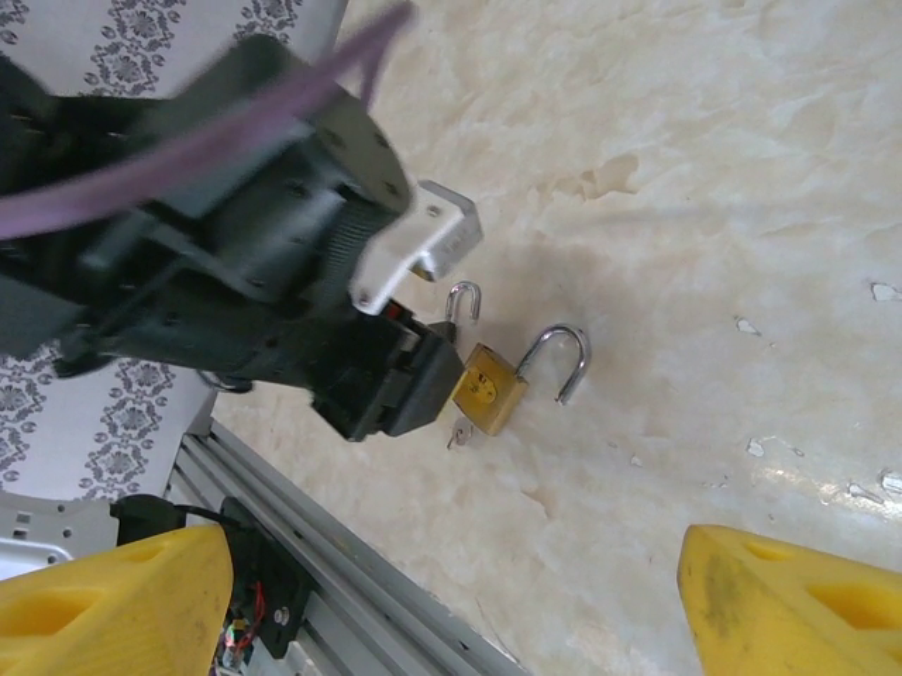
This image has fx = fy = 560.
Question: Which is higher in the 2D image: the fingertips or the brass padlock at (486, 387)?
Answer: the brass padlock at (486, 387)

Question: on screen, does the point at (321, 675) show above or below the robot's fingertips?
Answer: below

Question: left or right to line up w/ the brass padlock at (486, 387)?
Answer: right

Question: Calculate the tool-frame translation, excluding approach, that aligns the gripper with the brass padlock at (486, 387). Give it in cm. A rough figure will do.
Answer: right: 2 cm, down: 10 cm

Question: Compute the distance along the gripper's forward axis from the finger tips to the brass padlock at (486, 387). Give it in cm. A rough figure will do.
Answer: ~22 cm

